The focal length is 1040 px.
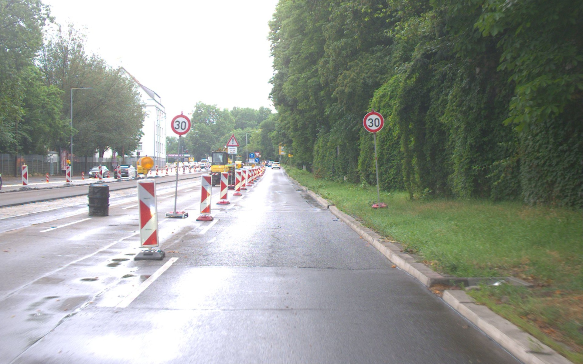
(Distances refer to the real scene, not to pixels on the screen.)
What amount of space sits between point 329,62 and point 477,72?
28.1 metres

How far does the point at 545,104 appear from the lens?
65.1 feet

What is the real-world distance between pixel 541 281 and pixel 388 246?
600 centimetres

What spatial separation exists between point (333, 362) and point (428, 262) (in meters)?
7.39

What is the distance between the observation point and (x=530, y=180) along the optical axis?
2521 centimetres

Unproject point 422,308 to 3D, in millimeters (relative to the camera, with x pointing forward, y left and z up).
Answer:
(11044, -1413, -1374)

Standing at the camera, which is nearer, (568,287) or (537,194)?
(568,287)

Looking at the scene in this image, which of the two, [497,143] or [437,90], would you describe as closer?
[497,143]

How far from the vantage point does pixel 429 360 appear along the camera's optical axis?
8.13m

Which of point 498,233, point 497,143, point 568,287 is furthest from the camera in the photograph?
point 497,143

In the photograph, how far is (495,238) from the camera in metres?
17.5

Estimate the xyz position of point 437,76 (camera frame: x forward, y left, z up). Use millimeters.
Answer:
(33570, -4765, 3259)

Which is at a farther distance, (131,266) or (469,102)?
(469,102)

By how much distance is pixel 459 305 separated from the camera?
11074mm

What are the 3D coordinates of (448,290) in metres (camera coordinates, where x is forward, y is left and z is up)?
(12.64, -1.93, -1.35)

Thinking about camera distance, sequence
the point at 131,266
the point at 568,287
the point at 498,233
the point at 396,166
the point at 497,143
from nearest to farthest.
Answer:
the point at 568,287 < the point at 131,266 < the point at 498,233 < the point at 497,143 < the point at 396,166

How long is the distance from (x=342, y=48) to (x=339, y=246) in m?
35.6

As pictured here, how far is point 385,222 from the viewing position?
22925 millimetres

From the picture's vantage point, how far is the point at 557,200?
2399cm

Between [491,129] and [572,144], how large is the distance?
490 centimetres

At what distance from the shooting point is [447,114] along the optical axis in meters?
32.7

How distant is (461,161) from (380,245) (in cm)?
1312

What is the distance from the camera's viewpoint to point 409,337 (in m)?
9.29
